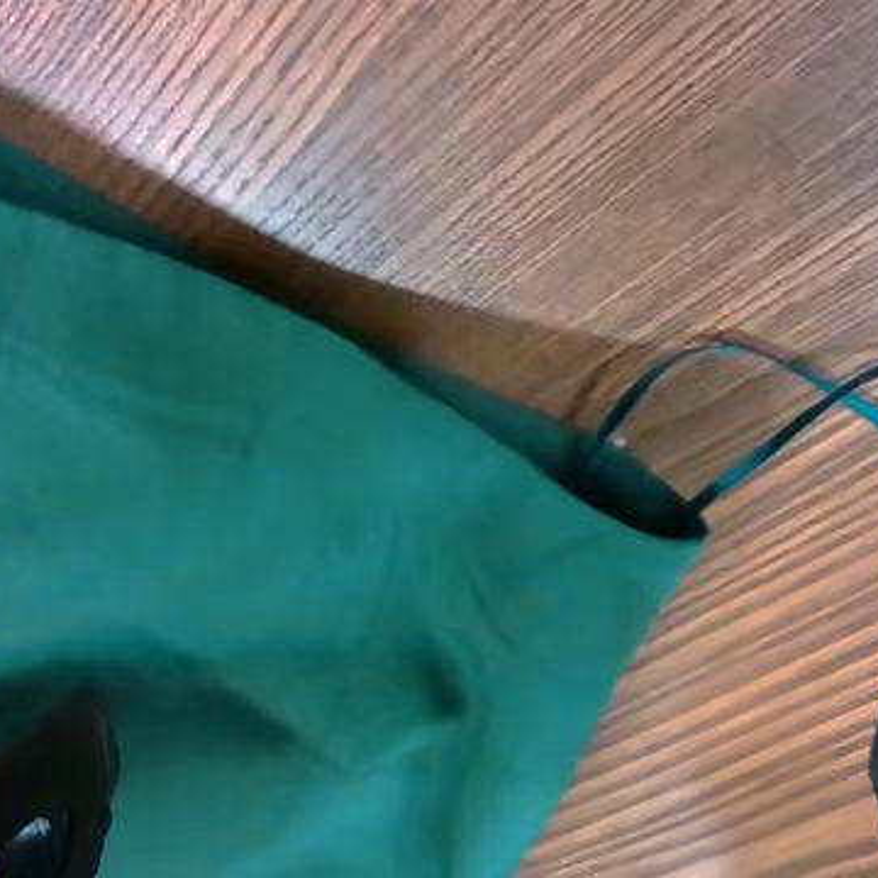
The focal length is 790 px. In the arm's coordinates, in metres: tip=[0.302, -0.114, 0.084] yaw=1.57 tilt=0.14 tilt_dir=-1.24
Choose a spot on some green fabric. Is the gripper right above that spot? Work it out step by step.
Green fabric: at (93, 479)
Spot straight below the gripper: (570, 400)
Gap right in the picture ~ -0.124 m
Gap up in the picture ~ -0.030 m
Picture right, in the arm's axes = (cos(yaw), sin(yaw)) = (cos(1.57), sin(1.57)) = (0.001, 1.000)
Picture up, in the arm's axes = (-sin(yaw), cos(yaw)) = (-1.000, 0.001)
Move = gap right * picture right + gap up * picture up = -0.124 * (0.001, 1.000) + (-0.030) * (-1.000, 0.001) = (0.030, -0.124) m
New position = tip + move = (0.302, -0.114) + (0.030, -0.124) = (0.332, -0.238) m
Distance to move = sqrt(0.030**2 + (-0.124)**2) = 0.128 m
Lined up (within 0.02 m)? 0.128 >= 0.02, so no
